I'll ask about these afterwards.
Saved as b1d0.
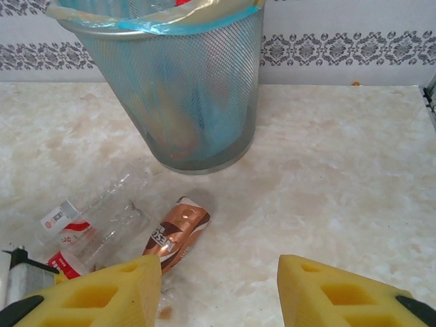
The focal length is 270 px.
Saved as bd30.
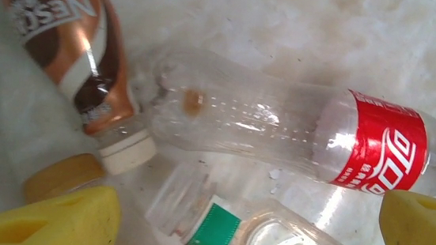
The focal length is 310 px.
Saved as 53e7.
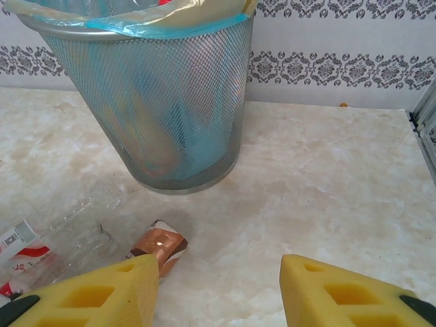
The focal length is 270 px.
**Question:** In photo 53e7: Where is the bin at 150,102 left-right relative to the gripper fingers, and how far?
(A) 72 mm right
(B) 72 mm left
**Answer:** B

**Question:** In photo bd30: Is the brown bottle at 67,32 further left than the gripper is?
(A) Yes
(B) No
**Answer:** A

